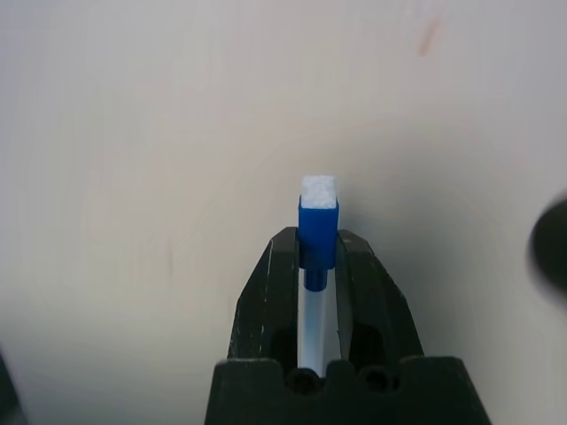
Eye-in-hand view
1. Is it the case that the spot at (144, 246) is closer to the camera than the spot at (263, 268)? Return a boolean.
false
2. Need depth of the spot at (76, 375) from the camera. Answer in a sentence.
The range from the camera to the spot at (76, 375) is 0.176 m.
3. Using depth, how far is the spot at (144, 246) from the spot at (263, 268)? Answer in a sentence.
A string stretched from the spot at (144, 246) to the spot at (263, 268) would measure 0.090 m.
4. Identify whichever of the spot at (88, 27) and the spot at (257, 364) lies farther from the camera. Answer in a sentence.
For the spot at (88, 27) versus the spot at (257, 364), the deeper object is the spot at (88, 27).
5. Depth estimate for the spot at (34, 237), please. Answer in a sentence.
The spot at (34, 237) appears at a camera distance of 0.167 m.
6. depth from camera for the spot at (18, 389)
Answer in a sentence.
The picture puts the spot at (18, 389) at a depth of 0.176 m.
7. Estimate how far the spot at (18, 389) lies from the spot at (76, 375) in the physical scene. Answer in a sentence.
The straight-line distance between the spot at (76, 375) and the spot at (18, 389) is 0.032 m.
